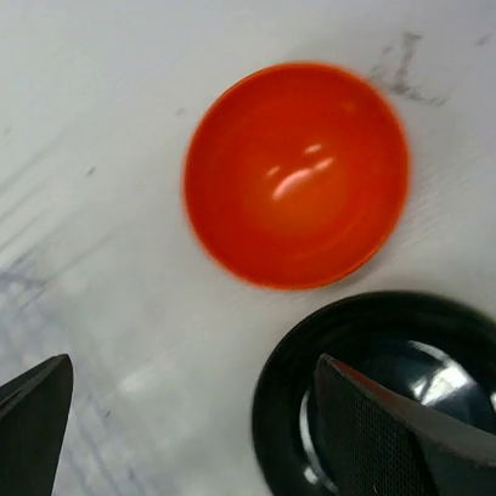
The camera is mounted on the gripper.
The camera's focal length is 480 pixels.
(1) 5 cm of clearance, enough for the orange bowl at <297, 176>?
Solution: No
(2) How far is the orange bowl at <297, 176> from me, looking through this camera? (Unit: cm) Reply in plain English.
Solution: Maybe 26.2 cm.
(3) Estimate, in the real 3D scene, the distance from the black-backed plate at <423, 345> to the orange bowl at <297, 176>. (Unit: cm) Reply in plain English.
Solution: Best guess: 11.1 cm.
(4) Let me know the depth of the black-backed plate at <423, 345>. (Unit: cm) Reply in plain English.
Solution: It's 24.2 cm away.
